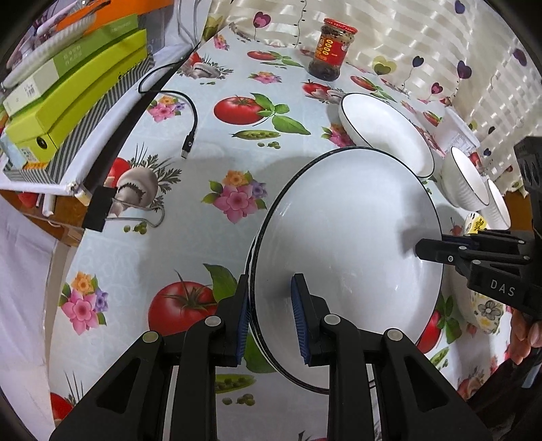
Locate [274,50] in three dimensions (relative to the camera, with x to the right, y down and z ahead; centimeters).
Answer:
(1.3, -43.6, 37.7)

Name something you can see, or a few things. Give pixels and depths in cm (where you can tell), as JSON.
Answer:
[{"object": "fruit-print tablecloth", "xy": [237, 142], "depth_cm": 21.9}, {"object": "red-lidded jar", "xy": [330, 51]}, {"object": "black cable", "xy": [188, 146]}, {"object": "binder clip", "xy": [98, 210], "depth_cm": 16.0}]

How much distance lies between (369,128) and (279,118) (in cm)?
15.3

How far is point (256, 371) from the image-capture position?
0.135 m

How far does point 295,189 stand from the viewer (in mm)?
129

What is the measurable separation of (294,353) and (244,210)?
0.127m

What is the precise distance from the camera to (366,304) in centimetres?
14.6

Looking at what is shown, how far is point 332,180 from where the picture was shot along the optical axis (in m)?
0.141

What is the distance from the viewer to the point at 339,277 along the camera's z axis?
146 millimetres

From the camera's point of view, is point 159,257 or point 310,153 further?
point 310,153

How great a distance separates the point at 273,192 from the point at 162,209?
0.352 feet

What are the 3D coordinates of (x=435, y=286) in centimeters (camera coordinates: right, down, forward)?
(15.2, 5.4, 13.9)

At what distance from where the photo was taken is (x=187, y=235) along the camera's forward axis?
0.556 ft

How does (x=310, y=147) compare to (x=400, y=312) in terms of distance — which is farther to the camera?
(x=310, y=147)

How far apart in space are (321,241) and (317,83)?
33.6cm

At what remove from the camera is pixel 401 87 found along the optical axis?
0.433 m

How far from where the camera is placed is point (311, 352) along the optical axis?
64mm

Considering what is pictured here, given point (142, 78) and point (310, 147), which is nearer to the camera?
point (310, 147)
